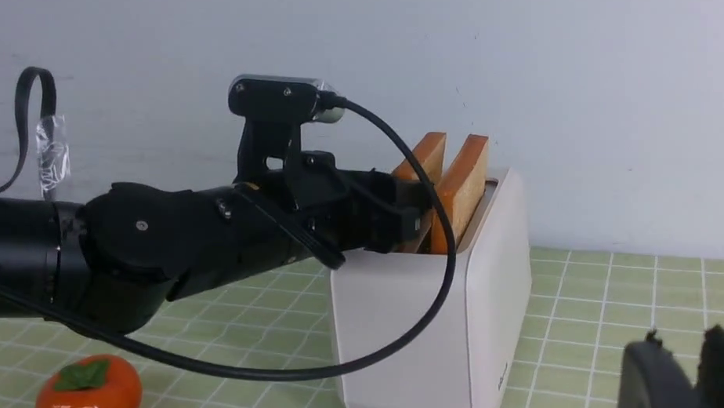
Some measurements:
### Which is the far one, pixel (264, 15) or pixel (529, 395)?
Pixel (264, 15).

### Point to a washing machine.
I can't answer that: there isn't a washing machine in the photo.

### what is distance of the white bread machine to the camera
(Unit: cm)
52.4 centimeters.

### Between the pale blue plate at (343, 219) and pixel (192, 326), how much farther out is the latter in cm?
I'd need a view that shows the pale blue plate, and this one doesn't.

